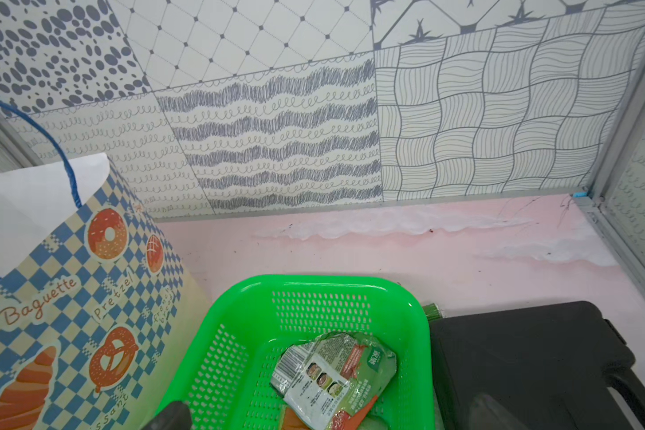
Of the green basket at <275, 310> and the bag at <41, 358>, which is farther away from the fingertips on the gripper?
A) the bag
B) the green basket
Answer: B)
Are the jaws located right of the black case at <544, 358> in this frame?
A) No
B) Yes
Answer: A)
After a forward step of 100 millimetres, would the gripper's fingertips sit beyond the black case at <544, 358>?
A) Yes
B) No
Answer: B)
